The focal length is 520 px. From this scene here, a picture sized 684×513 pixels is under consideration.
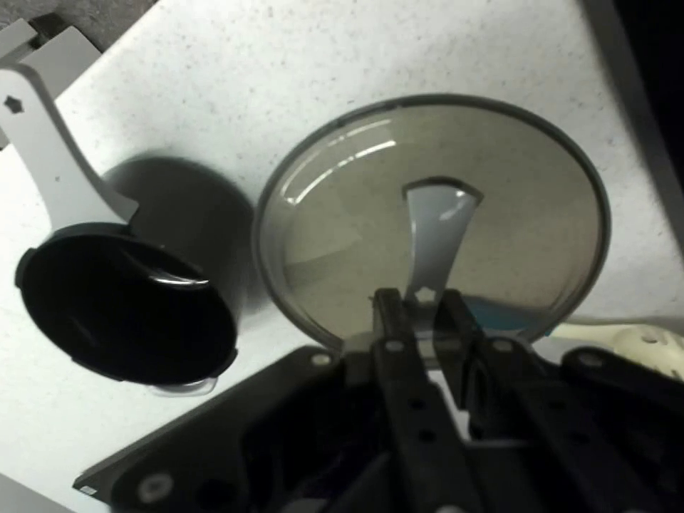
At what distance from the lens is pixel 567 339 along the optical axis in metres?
0.361

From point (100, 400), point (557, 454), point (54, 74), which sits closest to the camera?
point (557, 454)

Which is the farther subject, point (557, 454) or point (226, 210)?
point (226, 210)

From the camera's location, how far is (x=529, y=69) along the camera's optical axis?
24.4 centimetres

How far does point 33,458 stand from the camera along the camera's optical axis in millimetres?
534

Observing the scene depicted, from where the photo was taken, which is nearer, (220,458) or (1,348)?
(220,458)

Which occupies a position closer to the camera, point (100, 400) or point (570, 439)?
point (570, 439)

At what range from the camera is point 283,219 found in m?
0.155

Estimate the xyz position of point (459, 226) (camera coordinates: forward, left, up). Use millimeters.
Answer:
(143, -32, 8)

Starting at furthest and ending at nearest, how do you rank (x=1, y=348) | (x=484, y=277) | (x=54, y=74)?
(x=54, y=74) > (x=1, y=348) > (x=484, y=277)

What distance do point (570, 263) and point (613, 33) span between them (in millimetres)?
125

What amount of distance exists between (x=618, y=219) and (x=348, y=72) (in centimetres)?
17.0

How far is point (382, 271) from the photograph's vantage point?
163 mm

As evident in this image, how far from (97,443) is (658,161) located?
0.517 m

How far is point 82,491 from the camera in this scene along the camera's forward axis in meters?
0.539

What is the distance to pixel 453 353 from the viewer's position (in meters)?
0.141

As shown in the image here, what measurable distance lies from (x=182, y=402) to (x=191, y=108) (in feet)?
0.919

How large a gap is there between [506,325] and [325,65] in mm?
148

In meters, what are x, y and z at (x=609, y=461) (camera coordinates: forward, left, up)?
(0.082, -0.041, -0.032)

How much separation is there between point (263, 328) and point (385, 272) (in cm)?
23.7

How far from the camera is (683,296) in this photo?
1.082 feet

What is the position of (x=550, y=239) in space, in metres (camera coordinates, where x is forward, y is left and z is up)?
(0.157, -0.061, 0.005)

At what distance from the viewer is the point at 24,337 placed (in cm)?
40.1
